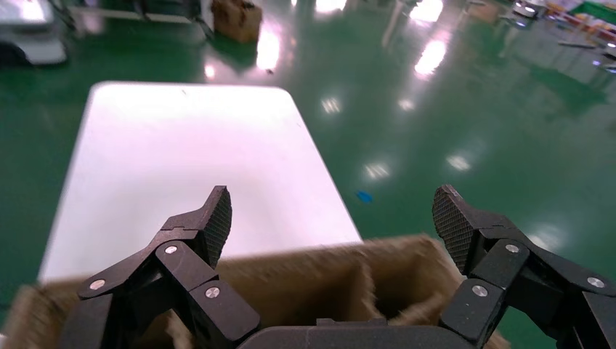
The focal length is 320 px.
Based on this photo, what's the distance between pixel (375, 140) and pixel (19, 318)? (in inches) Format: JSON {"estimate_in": 77.3}
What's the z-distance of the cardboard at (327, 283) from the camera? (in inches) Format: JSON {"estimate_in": 14.1}
